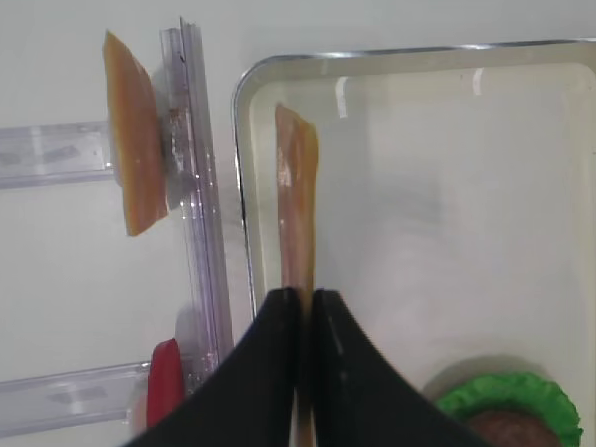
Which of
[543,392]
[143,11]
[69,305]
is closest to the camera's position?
[143,11]

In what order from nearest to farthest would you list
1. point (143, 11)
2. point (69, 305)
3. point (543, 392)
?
1. point (143, 11)
2. point (69, 305)
3. point (543, 392)

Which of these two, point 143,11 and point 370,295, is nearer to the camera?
point 143,11

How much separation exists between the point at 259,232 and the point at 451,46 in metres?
0.17

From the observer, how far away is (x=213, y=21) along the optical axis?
283 mm

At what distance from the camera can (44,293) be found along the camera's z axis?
0.976 ft

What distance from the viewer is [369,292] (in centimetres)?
32.4

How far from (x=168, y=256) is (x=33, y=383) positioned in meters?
0.11

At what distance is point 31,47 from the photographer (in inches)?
10.76

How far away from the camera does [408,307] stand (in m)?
0.33

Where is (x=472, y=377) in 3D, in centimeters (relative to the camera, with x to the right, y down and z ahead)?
(11.9, 10.5, 34.3)

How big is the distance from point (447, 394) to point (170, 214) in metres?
0.21

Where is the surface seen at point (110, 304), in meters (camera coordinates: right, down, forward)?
(-0.114, 0.049, 0.304)

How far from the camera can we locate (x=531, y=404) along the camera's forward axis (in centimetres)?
32.7

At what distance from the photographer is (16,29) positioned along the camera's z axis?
27.1 cm

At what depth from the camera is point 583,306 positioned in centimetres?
34.3

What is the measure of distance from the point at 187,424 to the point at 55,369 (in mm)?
279

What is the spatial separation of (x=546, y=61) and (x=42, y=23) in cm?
30.3

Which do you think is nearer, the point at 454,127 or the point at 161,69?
the point at 161,69

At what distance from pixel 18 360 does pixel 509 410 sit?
30.3 cm

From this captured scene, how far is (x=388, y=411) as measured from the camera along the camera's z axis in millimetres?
70

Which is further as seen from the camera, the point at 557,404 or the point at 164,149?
the point at 557,404

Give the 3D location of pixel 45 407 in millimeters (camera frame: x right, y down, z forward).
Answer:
(-154, 112, 308)
